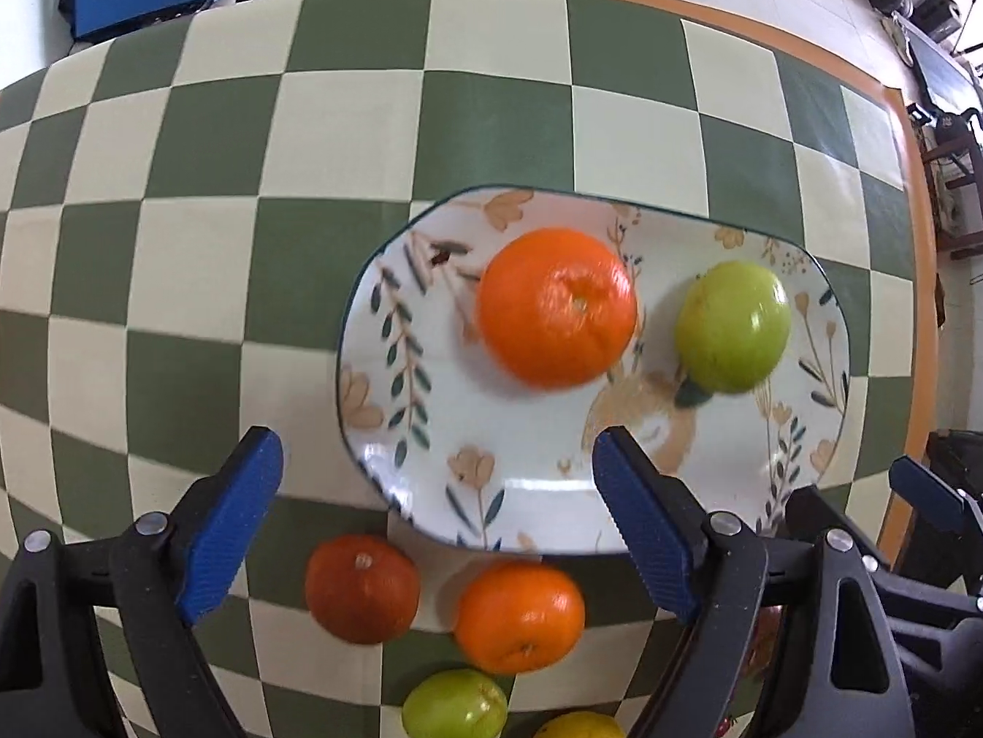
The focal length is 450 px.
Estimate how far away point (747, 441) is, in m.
0.19
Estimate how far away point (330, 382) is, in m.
0.21
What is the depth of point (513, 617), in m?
0.16
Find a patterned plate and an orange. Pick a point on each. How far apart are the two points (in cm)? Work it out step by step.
Patterned plate: pixel (482, 458), depth ≈ 19.6 cm
Orange: pixel (555, 297), depth ≈ 15.1 cm
Difference in the image plane ≈ 7.5 cm
Depth difference = 19.6 - 15.1 = 4.5 cm
Total distance = √(difference in the image plane² + depth difference²) = √(7.5² + 4.5²) = 8.7 cm
